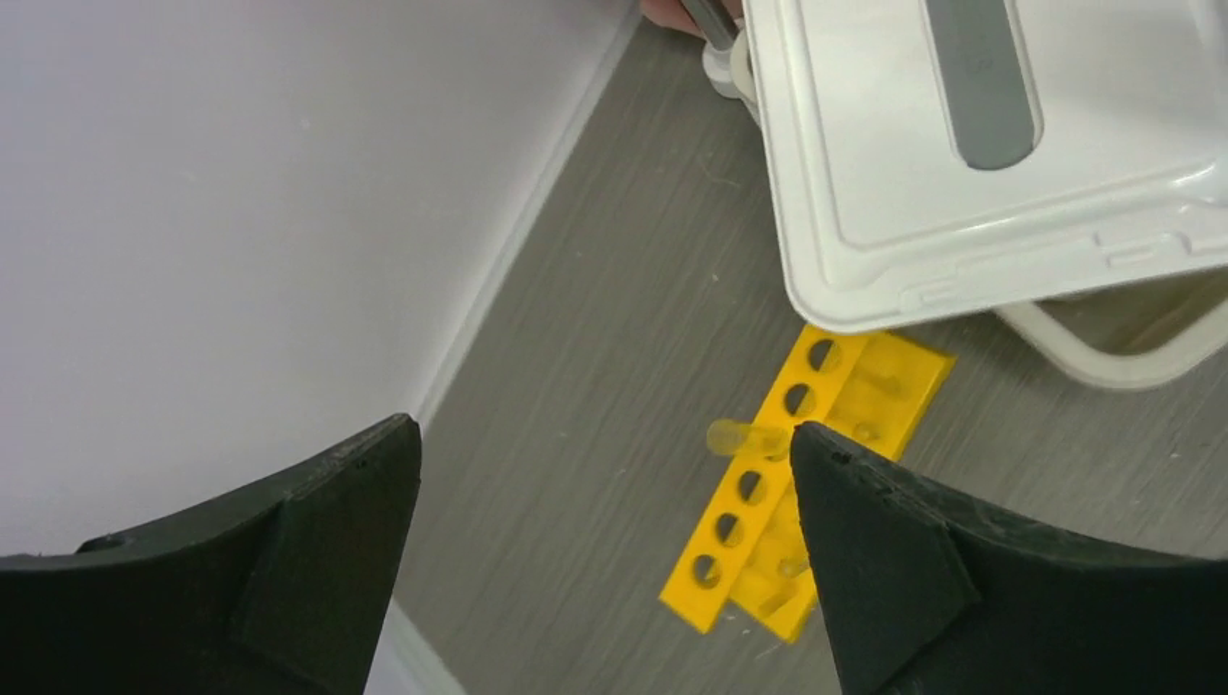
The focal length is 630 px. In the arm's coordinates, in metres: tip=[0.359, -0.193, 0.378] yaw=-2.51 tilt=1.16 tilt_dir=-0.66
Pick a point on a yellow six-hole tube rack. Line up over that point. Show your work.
Yellow six-hole tube rack: pixel (884, 380)
Going straight down, the gripper lands at: (881, 464)
Error right in the picture ≈ 0.010 m
Error up in the picture ≈ 0.057 m
Picture right, in the arm's axes = (cos(yaw), sin(yaw)) = (cos(-2.51), sin(-2.51)) = (-0.807, -0.590)
Picture up, in the arm's axes = (-sin(yaw), cos(yaw)) = (0.590, -0.807)
Move = error right × picture right + error up × picture up = 0.010 × (-0.807, -0.590) + 0.057 × (0.590, -0.807) = (0.026, -0.052) m
Goal = tip + move = (0.359, -0.193) + (0.026, -0.052) = (0.385, -0.245) m
Distance to move = √(0.026² + (-0.052)²) = 0.058 m
Lined up before moving (within 0.02 m)? 0.058 ≥ 0.02, so no
